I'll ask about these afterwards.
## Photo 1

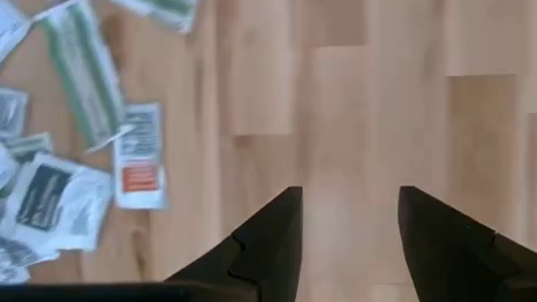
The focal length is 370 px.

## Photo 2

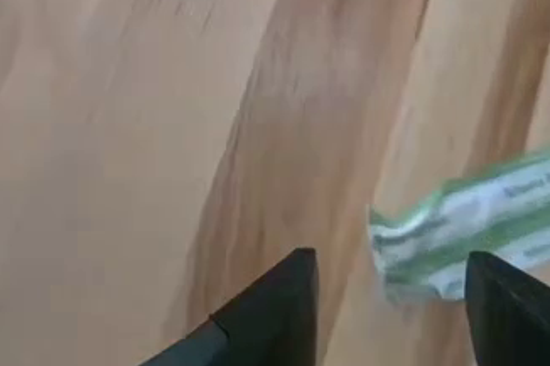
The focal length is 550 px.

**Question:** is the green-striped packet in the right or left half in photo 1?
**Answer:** Left

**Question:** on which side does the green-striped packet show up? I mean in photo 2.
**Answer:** Right

